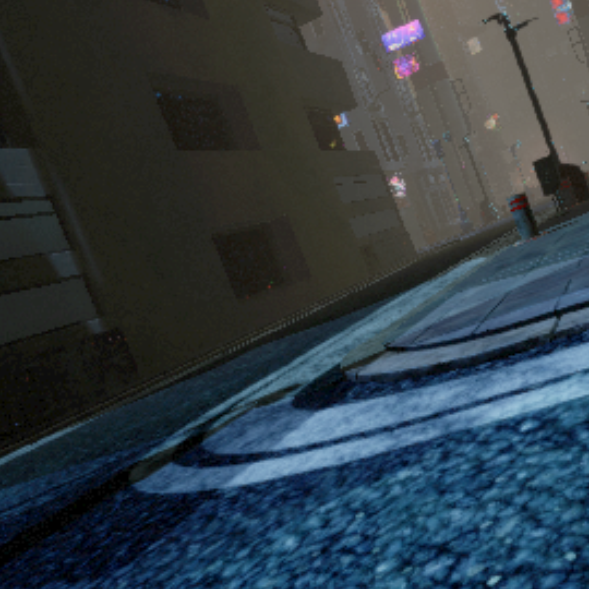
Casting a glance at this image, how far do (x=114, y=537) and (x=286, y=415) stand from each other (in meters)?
1.07

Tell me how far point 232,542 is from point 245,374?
13.5 ft

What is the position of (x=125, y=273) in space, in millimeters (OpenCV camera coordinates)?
(-2362, -330, 11276)

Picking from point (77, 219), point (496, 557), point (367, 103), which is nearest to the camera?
point (496, 557)

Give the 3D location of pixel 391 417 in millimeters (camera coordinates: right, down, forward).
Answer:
(348, 422, 2398)

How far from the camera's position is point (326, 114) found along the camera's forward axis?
68.5 ft

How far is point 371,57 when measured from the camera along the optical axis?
38.2 meters

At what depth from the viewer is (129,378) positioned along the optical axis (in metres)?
10.5

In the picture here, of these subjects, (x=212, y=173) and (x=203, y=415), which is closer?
(x=203, y=415)

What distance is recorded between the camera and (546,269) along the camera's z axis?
435 cm

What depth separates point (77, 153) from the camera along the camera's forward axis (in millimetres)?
11277

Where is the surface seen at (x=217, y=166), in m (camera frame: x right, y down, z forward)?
(-1.35, -2.51, 14.23)

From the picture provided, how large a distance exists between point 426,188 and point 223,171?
25518 mm

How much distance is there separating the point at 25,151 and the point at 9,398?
3480mm

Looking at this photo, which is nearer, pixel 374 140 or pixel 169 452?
pixel 169 452

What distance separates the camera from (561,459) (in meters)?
1.40

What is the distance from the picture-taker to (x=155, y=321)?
1147 cm

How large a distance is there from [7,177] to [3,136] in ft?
3.51

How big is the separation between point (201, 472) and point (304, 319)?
783cm

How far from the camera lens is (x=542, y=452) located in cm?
148

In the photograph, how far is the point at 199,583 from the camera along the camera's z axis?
166 cm

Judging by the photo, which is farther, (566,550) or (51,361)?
(51,361)

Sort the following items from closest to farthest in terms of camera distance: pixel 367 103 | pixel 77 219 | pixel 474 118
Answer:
pixel 77 219
pixel 367 103
pixel 474 118
